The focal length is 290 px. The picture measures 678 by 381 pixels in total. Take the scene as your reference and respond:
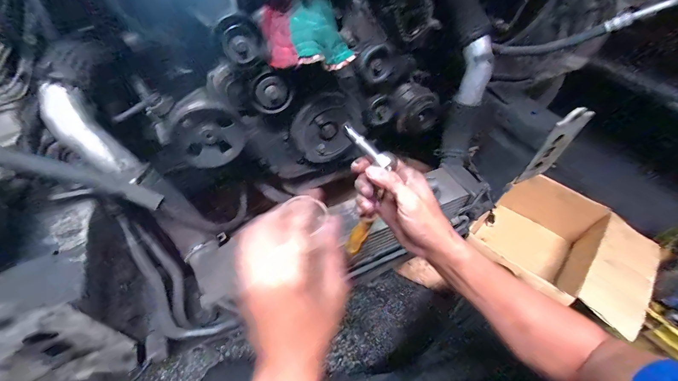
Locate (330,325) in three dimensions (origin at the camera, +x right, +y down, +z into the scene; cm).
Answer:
(-0.8, 11.7, 24.9)

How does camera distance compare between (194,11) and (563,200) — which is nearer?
(194,11)

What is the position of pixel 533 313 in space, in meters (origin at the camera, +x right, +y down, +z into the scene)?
(0.232, 0.147, 0.343)

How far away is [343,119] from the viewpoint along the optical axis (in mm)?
596

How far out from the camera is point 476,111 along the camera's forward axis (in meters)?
0.697

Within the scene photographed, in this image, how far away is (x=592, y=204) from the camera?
973mm

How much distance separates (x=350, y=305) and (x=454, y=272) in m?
0.607

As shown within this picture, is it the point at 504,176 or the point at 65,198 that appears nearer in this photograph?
the point at 65,198

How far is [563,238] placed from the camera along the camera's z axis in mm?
1095

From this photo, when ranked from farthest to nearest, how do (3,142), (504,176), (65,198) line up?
(504,176) > (3,142) > (65,198)

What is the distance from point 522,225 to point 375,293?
683 mm

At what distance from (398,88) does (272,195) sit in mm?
403

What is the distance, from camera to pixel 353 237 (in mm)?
396

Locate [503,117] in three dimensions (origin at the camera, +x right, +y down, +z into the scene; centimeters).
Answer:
(39.8, -17.5, 69.2)

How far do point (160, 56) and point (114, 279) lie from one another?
42.5 centimetres

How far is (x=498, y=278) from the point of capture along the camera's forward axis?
1.133ft

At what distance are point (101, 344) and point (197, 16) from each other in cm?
56.4

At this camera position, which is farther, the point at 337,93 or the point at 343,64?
the point at 337,93

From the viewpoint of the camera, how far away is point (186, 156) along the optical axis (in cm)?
51.6

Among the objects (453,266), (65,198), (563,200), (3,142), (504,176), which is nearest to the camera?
(453,266)

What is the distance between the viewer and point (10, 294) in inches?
14.24

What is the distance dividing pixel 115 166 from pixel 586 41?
0.935 metres

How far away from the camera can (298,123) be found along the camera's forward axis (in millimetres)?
563
